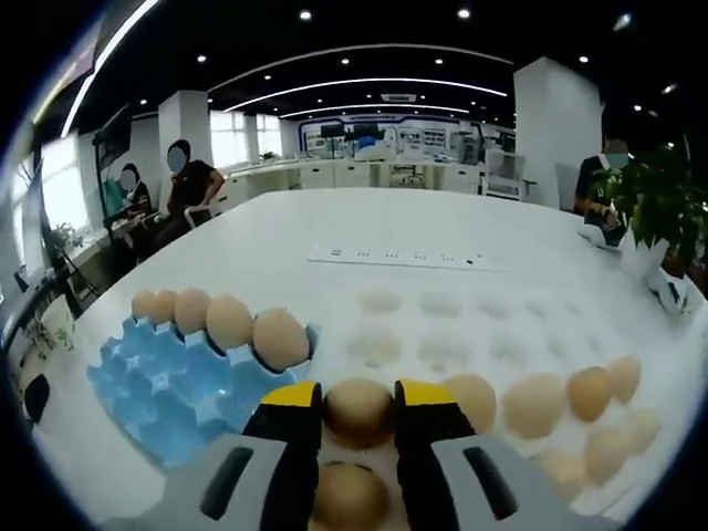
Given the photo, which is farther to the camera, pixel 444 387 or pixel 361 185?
pixel 361 185

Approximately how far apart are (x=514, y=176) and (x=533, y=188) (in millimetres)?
633

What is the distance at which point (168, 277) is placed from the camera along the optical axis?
0.319 metres

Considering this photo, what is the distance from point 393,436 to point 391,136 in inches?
268.59

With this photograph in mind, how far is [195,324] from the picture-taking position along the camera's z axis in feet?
0.519

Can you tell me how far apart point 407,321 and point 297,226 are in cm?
38.1

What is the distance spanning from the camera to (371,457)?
3.28 inches

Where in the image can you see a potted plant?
(663, 199)

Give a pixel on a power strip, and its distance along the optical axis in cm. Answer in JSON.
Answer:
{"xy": [405, 258], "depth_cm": 33.5}

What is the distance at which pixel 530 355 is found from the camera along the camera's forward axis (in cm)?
13.3

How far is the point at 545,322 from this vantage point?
0.161 m

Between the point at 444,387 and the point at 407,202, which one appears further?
the point at 407,202

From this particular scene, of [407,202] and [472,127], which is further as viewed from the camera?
[472,127]

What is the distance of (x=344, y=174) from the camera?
2351 mm

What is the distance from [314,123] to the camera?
5885 mm

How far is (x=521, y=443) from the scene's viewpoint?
0.077 meters

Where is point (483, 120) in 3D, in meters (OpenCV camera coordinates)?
(3.627, -4.452, 4.891)

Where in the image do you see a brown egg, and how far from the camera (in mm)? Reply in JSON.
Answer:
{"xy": [358, 413], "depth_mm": 88}

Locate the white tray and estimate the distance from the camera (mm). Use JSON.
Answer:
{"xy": [443, 332], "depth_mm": 165}

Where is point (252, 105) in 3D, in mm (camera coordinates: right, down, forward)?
(-2707, -4366, 4398)

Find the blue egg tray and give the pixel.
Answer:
[166,393]

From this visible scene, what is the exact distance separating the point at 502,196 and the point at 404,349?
8.848 ft
